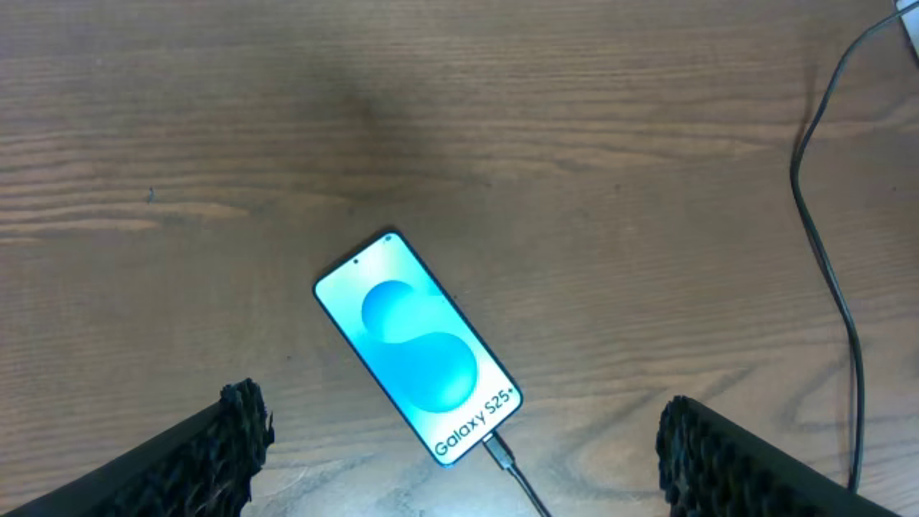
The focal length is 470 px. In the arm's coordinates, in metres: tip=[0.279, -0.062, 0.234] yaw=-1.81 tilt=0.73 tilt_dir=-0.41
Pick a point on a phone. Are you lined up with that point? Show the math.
Phone: at (448, 385)
Going straight down, the gripper lands at: (409, 393)
Gap right in the image ≈ 0.026 m
Gap up in the image ≈ 0.006 m
Image right, in the arm's axes = (cos(yaw), sin(yaw)) = (cos(-1.81), sin(-1.81)) = (-0.237, -0.972)
Image up, in the arm's axes = (-sin(yaw), cos(yaw)) = (0.972, -0.237)
Move = gap right · image right + gap up · image up = 0.026 · (-0.237, -0.972) + 0.006 · (0.972, -0.237) = (0.000, -0.027) m
Goal = tip + move = (0.279, -0.062) + (0.000, -0.027) = (0.279, -0.089) m
Distance to move = √(0.000² + (-0.027)²) = 0.027 m
Lined up (within 0.02 m)? 0.027 ≥ 0.02, so no
